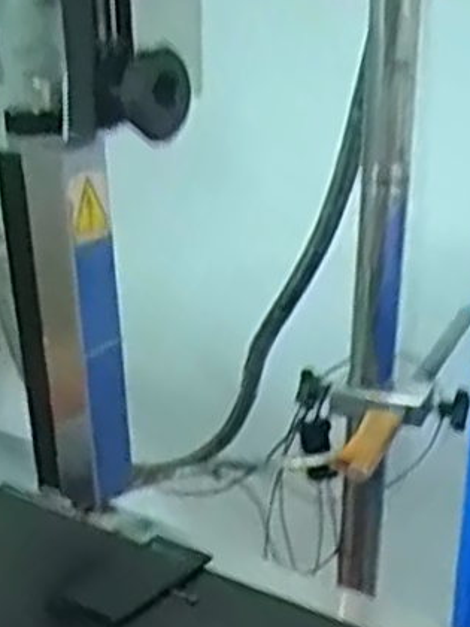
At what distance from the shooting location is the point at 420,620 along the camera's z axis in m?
0.97

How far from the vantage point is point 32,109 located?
1.866 ft

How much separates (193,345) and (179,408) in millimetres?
105

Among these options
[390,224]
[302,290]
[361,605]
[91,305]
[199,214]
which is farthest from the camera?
[199,214]

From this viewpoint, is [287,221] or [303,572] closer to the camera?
[303,572]

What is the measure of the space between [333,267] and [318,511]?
26.3 cm

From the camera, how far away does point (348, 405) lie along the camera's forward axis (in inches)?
35.63

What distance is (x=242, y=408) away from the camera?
1.25m

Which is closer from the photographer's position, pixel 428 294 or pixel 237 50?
pixel 428 294

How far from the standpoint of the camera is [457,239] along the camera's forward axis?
1.03m

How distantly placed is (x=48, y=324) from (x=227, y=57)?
3.004ft

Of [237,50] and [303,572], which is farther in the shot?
[237,50]

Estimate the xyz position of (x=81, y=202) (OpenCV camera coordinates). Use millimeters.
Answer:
(-83, -59, 581)

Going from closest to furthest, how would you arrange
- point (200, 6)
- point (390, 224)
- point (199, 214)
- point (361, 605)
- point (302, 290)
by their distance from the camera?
point (390, 224)
point (361, 605)
point (302, 290)
point (200, 6)
point (199, 214)

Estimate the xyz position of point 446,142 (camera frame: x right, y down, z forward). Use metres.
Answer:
(0.197, -0.156, 1.006)

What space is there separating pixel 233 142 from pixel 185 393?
384mm

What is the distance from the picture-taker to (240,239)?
1.57 m

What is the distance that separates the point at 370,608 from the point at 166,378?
0.69 meters

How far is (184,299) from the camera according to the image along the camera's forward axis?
157.2 centimetres

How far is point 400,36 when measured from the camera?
32.20 inches

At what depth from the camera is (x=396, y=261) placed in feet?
2.82

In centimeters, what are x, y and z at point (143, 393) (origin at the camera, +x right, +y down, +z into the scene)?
(-13.8, 12.1, 157.6)

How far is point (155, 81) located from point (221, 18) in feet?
3.07
